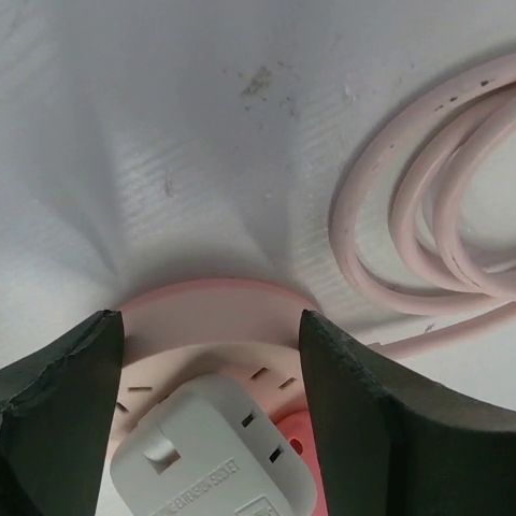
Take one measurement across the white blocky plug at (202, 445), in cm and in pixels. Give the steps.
Actual span ≈ 5.2 cm
Opposite edges: (120, 445), (289, 445)
Span in pixels = 289 - 120 = 169 px
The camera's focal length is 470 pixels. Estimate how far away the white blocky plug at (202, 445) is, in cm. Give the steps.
Depth = focal length × actual span / span in pixels = 470 × 5.2 / 169 = 14.5 cm
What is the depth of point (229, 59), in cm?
11.7
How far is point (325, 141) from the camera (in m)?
0.136
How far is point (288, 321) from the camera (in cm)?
15.6
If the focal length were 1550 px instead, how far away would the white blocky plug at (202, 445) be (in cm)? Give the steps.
Depth = focal length × actual span / span in pixels = 1550 × 5.2 / 169 = 47.7 cm
